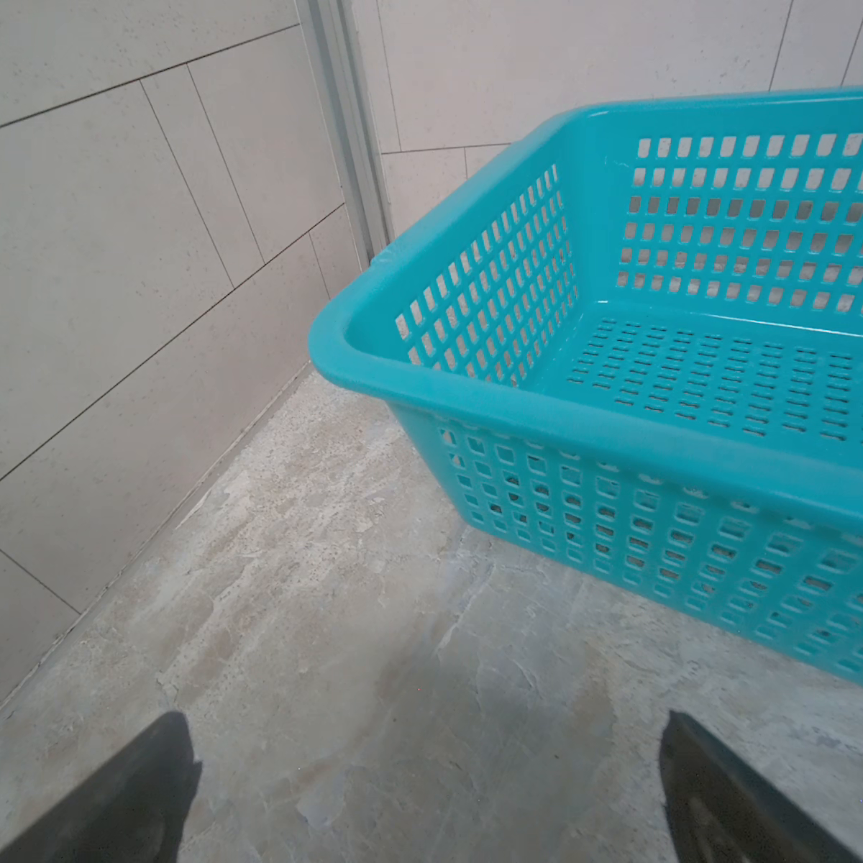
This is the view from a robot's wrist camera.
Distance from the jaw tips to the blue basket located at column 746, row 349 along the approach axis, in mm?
about 206 millimeters
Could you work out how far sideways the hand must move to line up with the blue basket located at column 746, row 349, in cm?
right by 18.1 centimeters
